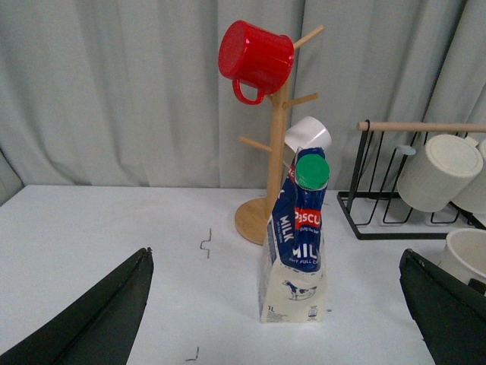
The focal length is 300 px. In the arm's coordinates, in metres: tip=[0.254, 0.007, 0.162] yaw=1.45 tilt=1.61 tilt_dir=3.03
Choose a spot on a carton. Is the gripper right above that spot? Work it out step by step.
Carton: at (298, 243)
Where the gripper would land: below the picture
Error right in the picture ≈ 0.046 m
Error up in the picture ≈ 0.143 m
Picture right, in the arm's axes = (cos(yaw), sin(yaw)) = (cos(1.45), sin(1.45)) = (0.121, 0.993)
Picture up, in the arm's axes = (-sin(yaw), cos(yaw)) = (-0.993, 0.121)
Move = error right × picture right + error up × picture up = 0.046 × (0.121, 0.993) + 0.143 × (-0.993, 0.121) = (-0.136, 0.063) m
Target = tip + move = (0.254, 0.007) + (-0.136, 0.063) = (0.118, 0.070) m
Length of the move = √((-0.136)² + 0.063²) = 0.150 m
Lined up (within 0.02 m)? 0.150 ≥ 0.02, so no
